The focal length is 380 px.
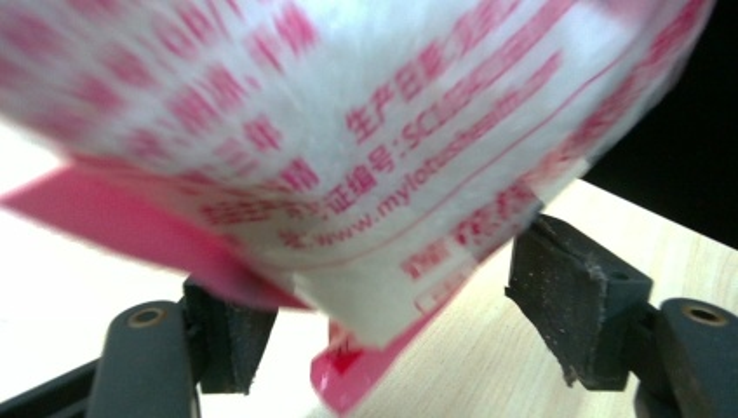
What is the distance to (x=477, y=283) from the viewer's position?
186 millimetres

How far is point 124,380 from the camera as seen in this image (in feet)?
0.169

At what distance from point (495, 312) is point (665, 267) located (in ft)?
0.415

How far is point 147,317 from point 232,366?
0.72 inches

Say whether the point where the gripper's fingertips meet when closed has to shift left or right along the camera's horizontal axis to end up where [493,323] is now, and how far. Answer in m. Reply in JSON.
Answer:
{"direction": "right", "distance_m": 0.046}

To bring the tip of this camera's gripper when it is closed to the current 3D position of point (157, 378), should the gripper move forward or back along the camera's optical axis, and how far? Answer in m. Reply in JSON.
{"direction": "back", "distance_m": 0.062}

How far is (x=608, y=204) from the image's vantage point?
266 mm

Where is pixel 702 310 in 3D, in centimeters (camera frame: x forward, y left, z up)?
(6.4, -5.7, -1.7)

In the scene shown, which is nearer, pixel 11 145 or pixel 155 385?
pixel 155 385

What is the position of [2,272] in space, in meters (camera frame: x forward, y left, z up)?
(0.150, 0.146, -0.025)

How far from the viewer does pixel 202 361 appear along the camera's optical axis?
0.228 ft

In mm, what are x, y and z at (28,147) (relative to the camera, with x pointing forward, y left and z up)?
(214, 195, 36)

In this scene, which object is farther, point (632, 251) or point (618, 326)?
point (632, 251)

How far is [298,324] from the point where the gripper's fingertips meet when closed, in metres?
0.067

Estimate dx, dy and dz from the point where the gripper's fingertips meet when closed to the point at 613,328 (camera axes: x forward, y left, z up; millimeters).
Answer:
(-43, -36, -15)

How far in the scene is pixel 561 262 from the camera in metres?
0.081

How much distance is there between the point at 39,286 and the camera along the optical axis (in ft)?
0.485

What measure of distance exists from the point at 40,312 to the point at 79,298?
1.2 cm

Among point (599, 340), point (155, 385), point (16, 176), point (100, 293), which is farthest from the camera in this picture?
point (16, 176)

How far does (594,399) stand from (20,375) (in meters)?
0.205

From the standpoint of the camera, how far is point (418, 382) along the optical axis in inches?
5.57

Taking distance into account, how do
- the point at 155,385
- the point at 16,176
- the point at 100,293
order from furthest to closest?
the point at 16,176 → the point at 100,293 → the point at 155,385

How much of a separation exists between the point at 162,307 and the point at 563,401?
0.147 meters

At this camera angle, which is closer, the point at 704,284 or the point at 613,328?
the point at 613,328

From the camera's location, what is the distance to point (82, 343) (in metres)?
0.133

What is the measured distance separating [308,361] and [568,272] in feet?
0.326

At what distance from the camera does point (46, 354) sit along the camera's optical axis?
129mm
